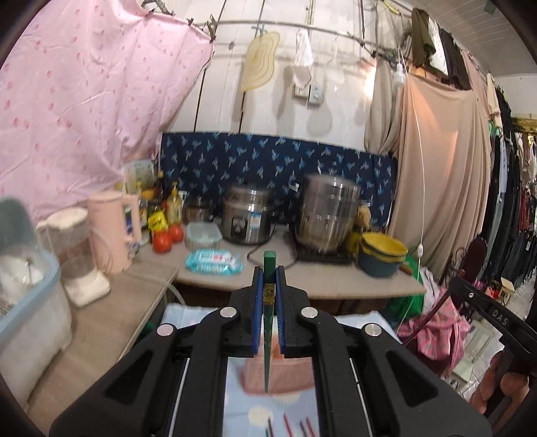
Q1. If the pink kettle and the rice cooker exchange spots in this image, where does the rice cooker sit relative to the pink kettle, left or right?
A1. left

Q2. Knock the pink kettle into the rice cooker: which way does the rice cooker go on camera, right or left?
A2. right

